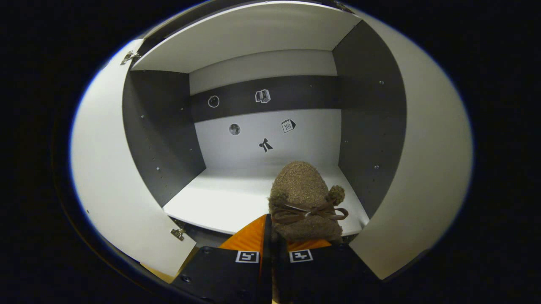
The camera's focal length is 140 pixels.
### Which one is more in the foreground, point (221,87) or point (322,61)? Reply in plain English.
Between point (221,87) and point (322,61), the one closer to the camera is point (322,61).

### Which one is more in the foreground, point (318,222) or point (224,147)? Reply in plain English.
Between point (318,222) and point (224,147), the one closer to the camera is point (318,222).

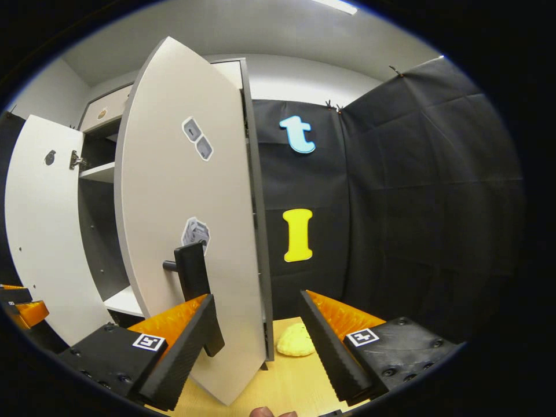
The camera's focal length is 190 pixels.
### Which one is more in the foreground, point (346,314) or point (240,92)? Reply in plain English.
Between point (346,314) and point (240,92), the one closer to the camera is point (346,314).

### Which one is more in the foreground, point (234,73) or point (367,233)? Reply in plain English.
Between point (234,73) and point (367,233), the one closer to the camera is point (234,73).

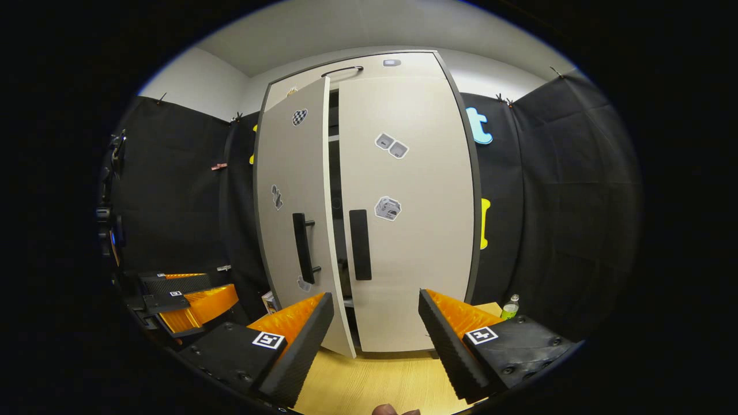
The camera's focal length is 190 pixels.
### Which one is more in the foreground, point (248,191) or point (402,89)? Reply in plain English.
Between point (248,191) and point (402,89), the one closer to the camera is point (402,89).

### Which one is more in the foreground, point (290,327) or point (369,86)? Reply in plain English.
Between point (290,327) and point (369,86), the one closer to the camera is point (290,327).

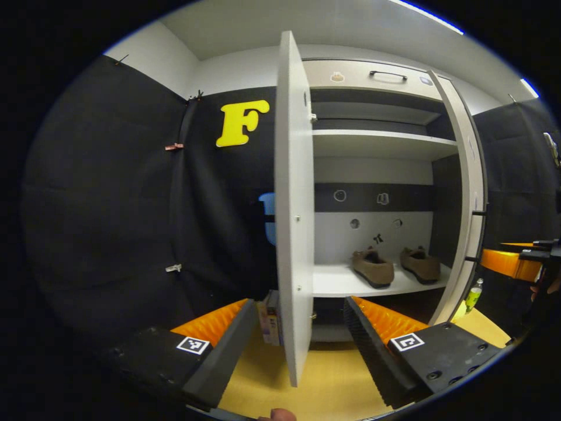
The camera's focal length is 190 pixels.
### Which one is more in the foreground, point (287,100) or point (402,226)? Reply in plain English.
Between point (287,100) and point (402,226), the one closer to the camera is point (287,100).

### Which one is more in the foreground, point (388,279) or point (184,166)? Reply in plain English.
Between point (388,279) and point (184,166), the one closer to the camera is point (388,279).

